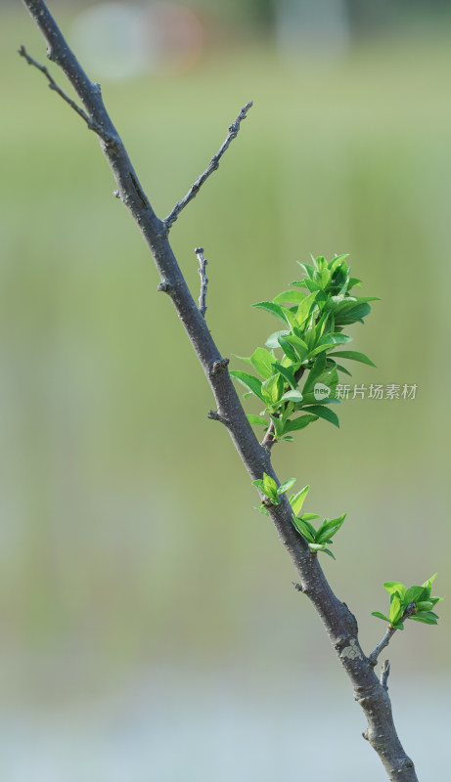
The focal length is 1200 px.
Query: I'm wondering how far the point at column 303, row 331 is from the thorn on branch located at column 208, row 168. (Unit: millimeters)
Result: 84 mm
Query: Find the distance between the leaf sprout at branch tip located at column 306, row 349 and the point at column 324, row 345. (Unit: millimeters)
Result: 10 mm
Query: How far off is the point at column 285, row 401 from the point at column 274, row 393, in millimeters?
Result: 6 mm
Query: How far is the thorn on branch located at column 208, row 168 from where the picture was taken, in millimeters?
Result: 531 mm
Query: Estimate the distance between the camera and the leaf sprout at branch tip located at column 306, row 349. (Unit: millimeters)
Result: 527 mm
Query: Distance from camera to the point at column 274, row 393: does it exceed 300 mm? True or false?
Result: true
